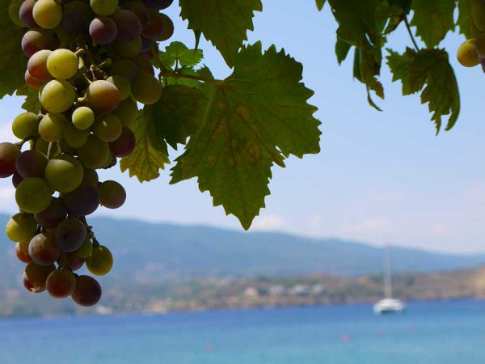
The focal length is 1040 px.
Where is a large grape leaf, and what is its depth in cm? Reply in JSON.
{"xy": [250, 132], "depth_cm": 59.2}
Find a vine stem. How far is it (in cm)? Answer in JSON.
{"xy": [411, 33], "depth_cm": 70.1}
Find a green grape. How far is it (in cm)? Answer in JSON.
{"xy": [64, 173], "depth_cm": 48.0}
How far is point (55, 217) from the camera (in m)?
0.485
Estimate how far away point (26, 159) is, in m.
0.485
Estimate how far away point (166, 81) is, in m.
0.583
